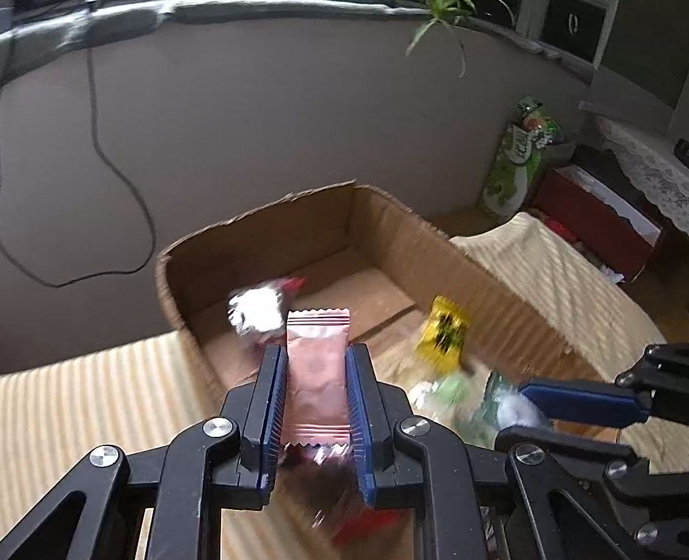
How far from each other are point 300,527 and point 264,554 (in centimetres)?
2.5

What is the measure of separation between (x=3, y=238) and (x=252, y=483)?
0.521 metres

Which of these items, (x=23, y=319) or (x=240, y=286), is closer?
(x=240, y=286)

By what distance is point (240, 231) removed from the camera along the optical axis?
0.792 feet

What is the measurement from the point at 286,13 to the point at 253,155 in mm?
209

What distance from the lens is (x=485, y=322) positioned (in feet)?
0.789

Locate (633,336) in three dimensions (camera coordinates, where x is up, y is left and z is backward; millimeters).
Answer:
(-63, -298, -298)

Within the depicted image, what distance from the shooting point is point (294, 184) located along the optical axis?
1.900 ft

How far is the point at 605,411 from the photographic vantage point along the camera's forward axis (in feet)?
0.378

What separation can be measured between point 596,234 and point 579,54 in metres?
1.582

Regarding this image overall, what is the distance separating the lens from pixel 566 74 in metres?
0.738

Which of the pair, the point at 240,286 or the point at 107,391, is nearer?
the point at 107,391

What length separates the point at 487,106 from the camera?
0.682m

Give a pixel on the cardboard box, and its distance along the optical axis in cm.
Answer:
(263, 225), 25.2 cm

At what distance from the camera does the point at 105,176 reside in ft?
1.302

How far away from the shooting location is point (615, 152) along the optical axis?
34.68 inches

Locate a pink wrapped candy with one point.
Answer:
[318, 372]

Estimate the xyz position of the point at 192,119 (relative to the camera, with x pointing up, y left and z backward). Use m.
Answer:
(0.204, 0.193, -0.419)
